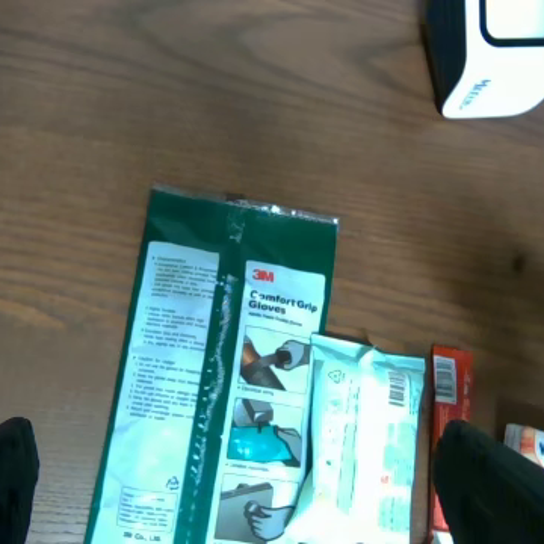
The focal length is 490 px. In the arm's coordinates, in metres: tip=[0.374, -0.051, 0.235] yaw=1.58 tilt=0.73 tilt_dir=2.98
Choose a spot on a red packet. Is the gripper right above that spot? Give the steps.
Red packet: pixel (451, 361)
Spot straight below the gripper: (176, 415)
Offset right in the image: about 0.197 m
Offset up in the image: about 0.038 m
Image right, in the arm's axes = (cos(yaw), sin(yaw)) = (cos(1.58), sin(1.58)) = (-0.009, 1.000)
Image up, in the arm's axes = (-sin(yaw), cos(yaw)) = (-1.000, -0.009)
Move = offset right * image right + offset up * image up = 0.197 * (-0.009, 1.000) + 0.038 * (-1.000, -0.009) = (-0.040, 0.197) m
New position = tip + move = (0.374, -0.051) + (-0.040, 0.197) = (0.334, 0.146) m
Length of the move = sqrt((-0.040)^2 + 0.197^2) = 0.201 m
Lined up (within 0.02 m)? 0.201 >= 0.02, so no
